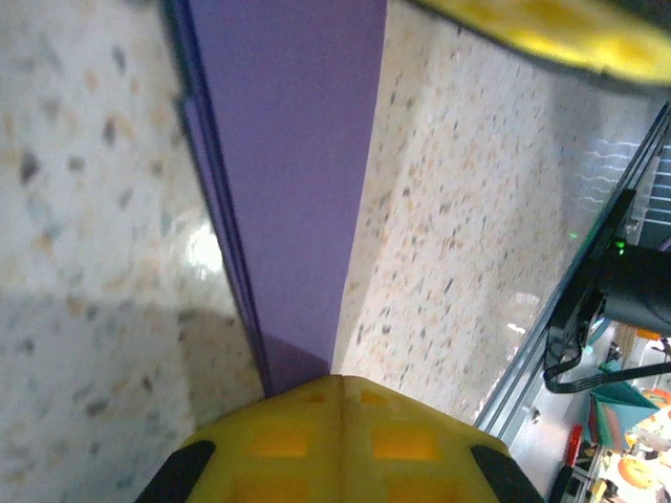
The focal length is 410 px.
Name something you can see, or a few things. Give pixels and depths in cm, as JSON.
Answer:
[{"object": "paper", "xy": [294, 157], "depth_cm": 6.9}]

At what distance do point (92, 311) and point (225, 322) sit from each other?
21 millimetres

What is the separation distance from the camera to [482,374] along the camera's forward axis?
184 mm

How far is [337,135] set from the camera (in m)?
0.076

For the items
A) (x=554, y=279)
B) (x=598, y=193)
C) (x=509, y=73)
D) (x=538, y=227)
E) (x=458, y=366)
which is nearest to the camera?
(x=509, y=73)

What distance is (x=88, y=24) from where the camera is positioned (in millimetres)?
43

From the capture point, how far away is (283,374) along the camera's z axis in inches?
3.16

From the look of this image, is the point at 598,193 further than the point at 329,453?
Yes

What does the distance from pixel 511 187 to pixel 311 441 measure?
123mm

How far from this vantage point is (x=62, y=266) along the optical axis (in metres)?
0.047

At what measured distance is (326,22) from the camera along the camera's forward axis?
0.218ft

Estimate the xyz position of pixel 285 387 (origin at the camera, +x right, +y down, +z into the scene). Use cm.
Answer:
(-1.0, 2.7, 8.1)

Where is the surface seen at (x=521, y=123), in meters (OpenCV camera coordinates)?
(0.066, -0.045, 0.143)

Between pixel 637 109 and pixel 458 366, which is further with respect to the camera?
pixel 637 109

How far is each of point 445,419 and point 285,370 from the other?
0.031m

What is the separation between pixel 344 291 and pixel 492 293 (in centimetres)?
9.8

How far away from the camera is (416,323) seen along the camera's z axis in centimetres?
12.1

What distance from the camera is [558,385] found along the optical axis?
0.278m
